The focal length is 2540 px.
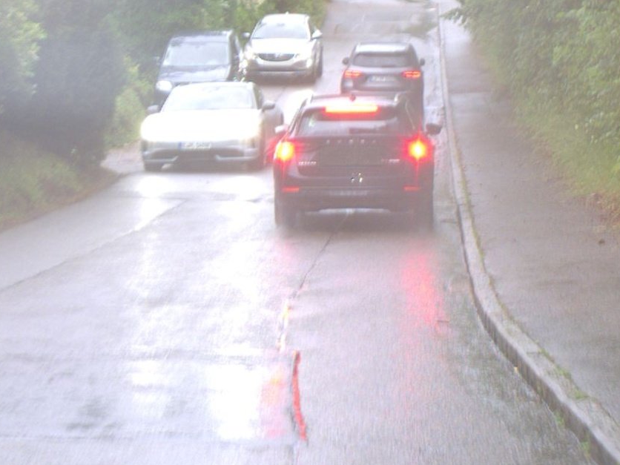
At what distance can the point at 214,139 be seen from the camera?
4034cm

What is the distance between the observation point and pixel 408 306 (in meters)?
17.9

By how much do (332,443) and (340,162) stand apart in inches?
621

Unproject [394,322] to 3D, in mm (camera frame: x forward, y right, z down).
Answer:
(16694, 548, 582)

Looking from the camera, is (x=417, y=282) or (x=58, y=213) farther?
(x=58, y=213)

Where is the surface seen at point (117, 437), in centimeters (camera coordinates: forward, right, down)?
(1105, -83, 88)

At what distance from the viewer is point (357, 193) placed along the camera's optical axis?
1054 inches

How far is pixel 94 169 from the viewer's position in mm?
34074

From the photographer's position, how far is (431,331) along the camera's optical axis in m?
16.2

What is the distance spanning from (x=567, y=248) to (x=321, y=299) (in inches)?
139

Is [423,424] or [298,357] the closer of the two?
[423,424]

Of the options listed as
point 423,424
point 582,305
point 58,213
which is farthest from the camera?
point 58,213

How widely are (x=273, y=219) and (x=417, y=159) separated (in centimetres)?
176

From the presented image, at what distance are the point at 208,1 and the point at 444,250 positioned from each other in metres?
36.4

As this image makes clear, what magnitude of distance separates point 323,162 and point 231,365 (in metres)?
12.9

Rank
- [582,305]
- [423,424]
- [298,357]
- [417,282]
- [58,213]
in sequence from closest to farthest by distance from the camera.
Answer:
1. [423,424]
2. [298,357]
3. [582,305]
4. [417,282]
5. [58,213]

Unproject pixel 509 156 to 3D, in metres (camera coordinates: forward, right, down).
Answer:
(38.54, 3.02, -1.13)

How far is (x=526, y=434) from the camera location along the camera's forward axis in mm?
11499

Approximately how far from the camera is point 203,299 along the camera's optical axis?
58.8 feet

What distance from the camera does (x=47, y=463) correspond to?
10.2 metres

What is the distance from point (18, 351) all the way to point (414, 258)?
8.54 meters

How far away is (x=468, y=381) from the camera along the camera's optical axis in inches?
533
